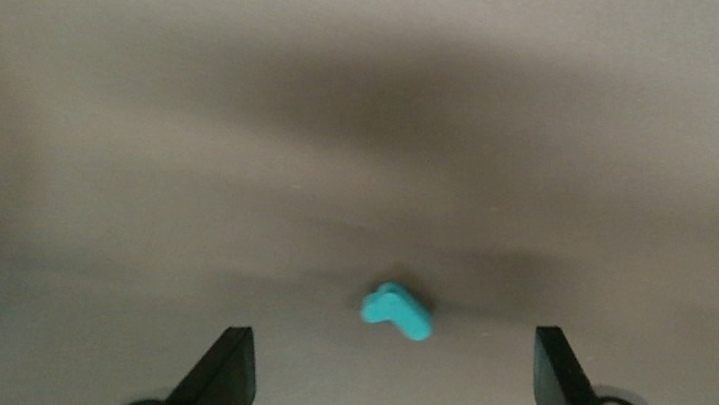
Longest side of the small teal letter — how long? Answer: Approx. 1.1 in
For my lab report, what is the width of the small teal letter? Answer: Approx. 0.6 in
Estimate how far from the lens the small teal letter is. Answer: Approx. 7.8 in
